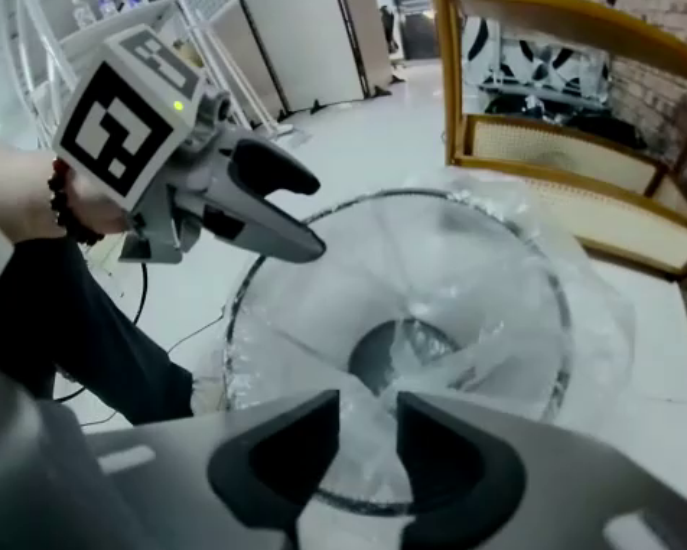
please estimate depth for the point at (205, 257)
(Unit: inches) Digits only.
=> 27.2
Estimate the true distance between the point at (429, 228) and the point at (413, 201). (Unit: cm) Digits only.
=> 3.3
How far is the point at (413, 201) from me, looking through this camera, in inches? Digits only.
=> 7.7
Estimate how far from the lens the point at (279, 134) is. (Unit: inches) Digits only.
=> 45.6
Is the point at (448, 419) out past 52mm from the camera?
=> yes
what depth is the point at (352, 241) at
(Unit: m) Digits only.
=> 0.231
